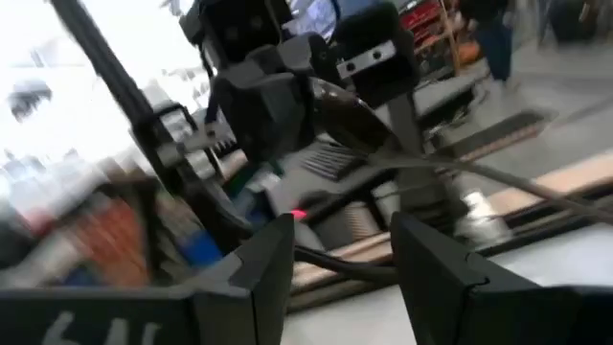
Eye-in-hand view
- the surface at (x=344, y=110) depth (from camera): 0.16 m.
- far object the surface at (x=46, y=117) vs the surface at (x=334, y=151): The surface at (x=46, y=117).
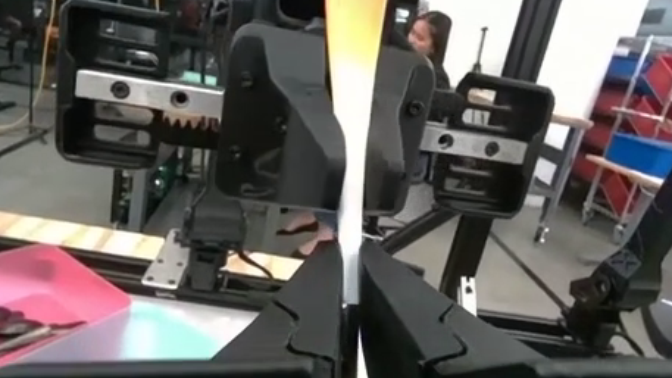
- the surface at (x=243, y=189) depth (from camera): 0.16 m.
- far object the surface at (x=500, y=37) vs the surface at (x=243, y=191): The surface at (x=500, y=37).
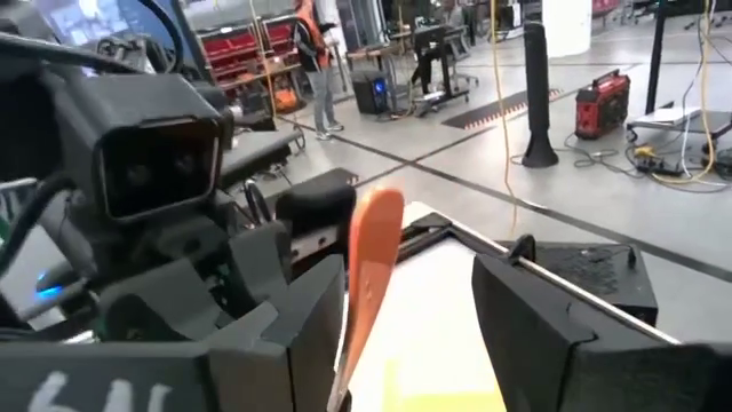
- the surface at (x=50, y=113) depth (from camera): 0.16 m.
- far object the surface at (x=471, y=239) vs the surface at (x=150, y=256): The surface at (x=471, y=239).
